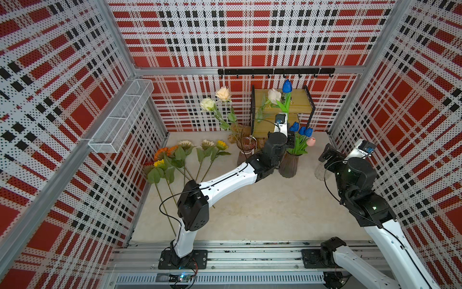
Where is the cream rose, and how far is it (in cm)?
(224, 93), 78.0 cm
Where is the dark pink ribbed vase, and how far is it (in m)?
(289, 170), 0.961 m
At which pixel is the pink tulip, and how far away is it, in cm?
(311, 142), 76.9 cm
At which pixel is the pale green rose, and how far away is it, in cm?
(207, 103), 80.1 cm
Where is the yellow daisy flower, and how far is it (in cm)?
(221, 145), 110.2 cm
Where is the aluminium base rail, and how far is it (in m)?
(230, 265), 0.743 m
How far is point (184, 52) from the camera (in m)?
0.863
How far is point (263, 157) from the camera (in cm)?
60.8
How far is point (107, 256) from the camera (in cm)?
74.6
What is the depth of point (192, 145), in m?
1.140
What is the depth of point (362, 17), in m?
0.758
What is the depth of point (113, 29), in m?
0.760
